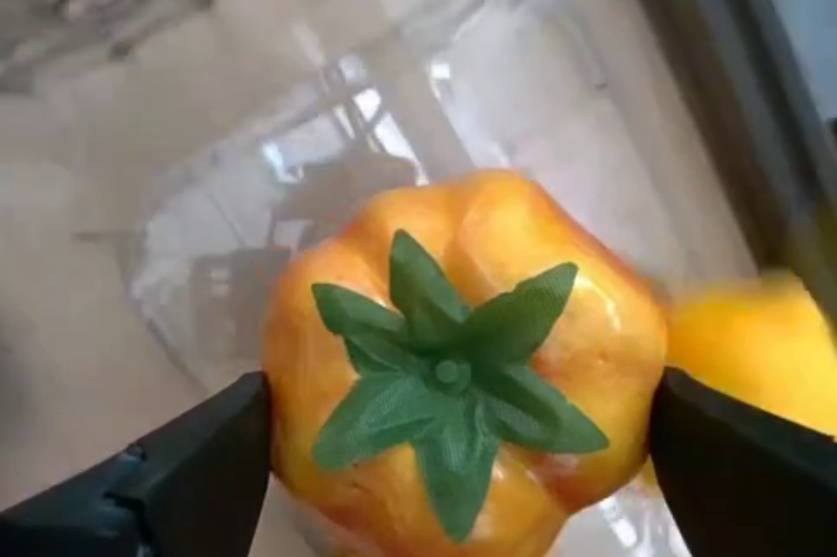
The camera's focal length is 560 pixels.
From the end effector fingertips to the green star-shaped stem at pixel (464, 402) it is 1.6 cm.
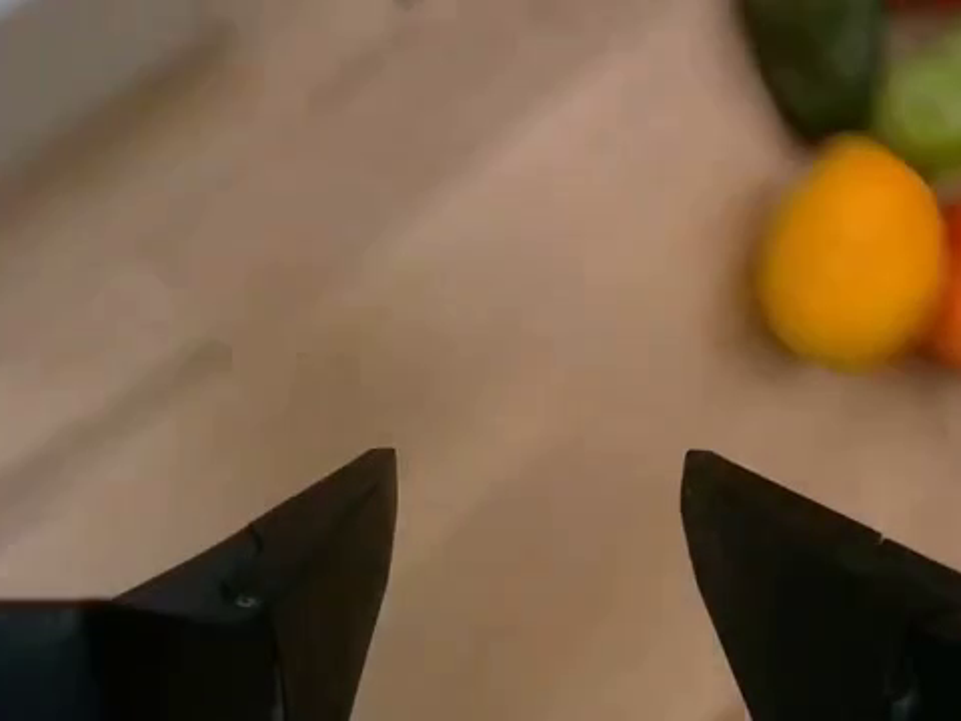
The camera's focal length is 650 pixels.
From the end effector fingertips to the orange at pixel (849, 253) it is 19.0 cm.
